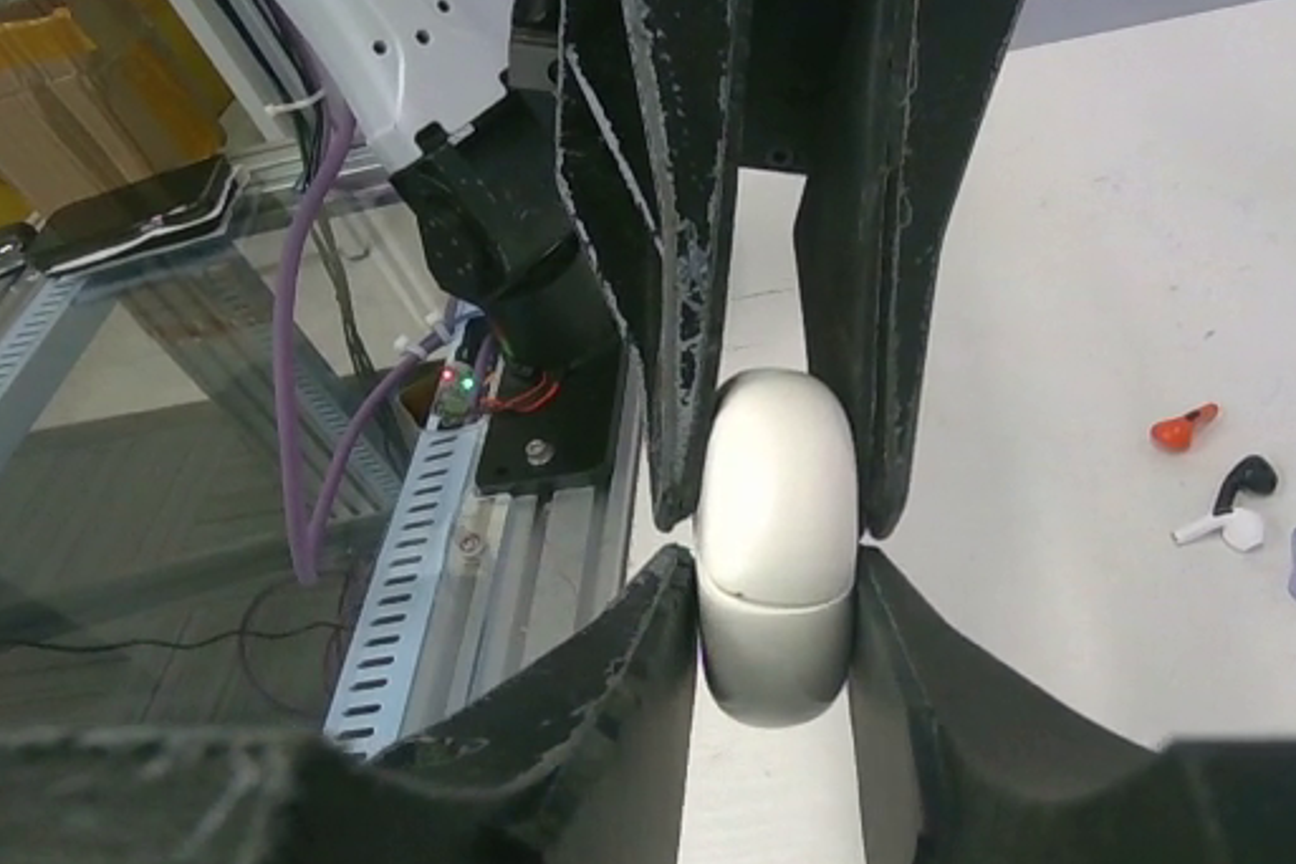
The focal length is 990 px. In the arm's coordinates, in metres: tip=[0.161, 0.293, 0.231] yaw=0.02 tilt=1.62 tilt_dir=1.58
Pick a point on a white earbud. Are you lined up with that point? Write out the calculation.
White earbud: at (774, 519)
Spot straight below the gripper: (772, 565)
Error right in the picture ≈ 0.007 m
Error up in the picture ≈ -0.013 m (as if seen from straight overhead; perspective puts the point's pixel above the landing spot)
Picture right, in the arm's axes = (cos(yaw), sin(yaw)) = (cos(0.02), sin(0.02)) = (1.000, 0.020)
Picture up, in the arm's axes = (-sin(yaw), cos(yaw)) = (-0.020, 1.000)
Move = error right × picture right + error up × picture up = 0.007 × (1.000, 0.020) + (-0.013) × (-0.020, 1.000) = (0.007, -0.013) m
New position = tip + move = (0.161, 0.293) + (0.007, -0.013) = (0.168, 0.280) m
Distance to move = √(0.007² + (-0.013)²) = 0.015 m
Lined up (within 0.02 m)? 0.015 < 0.02, so yes
